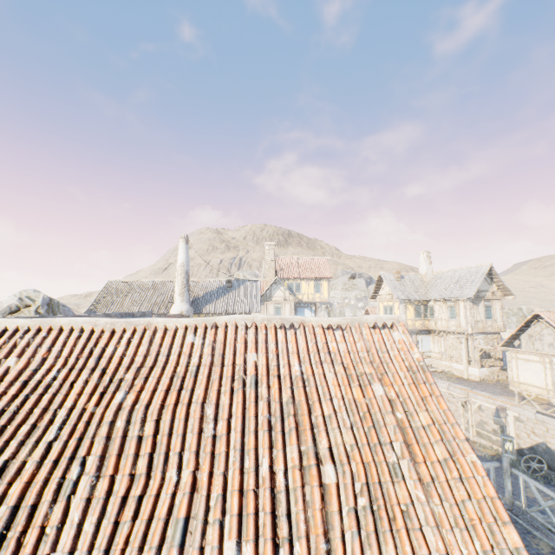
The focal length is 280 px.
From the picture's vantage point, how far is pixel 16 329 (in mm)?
5012

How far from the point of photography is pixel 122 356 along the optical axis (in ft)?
15.4

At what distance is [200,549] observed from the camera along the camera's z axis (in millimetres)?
2926

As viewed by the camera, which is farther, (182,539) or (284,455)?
(284,455)

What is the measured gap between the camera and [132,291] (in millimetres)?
23875

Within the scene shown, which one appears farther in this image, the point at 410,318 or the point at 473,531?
the point at 410,318

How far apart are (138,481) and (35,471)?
1268 mm

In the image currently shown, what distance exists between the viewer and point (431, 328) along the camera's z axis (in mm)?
27906

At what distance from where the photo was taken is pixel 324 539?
118 inches

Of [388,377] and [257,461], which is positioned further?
[388,377]

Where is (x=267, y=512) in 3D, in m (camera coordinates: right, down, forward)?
(-0.11, 2.67, 3.16)

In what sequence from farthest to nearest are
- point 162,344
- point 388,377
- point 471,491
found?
point 162,344
point 388,377
point 471,491

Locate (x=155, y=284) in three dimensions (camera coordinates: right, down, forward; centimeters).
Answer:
(-1095, 58, 2494)

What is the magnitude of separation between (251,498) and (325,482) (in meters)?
0.93

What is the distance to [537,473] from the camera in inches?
613

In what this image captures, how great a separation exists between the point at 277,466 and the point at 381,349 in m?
2.70

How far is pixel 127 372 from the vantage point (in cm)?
448

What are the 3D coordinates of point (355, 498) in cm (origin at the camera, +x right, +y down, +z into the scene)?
(93, 264, 332)

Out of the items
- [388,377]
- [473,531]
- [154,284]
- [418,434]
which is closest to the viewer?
[473,531]

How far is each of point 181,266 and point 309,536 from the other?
815 inches

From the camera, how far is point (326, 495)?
336cm

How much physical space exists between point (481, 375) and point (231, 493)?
27.7 meters

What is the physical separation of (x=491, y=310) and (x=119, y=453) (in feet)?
98.1
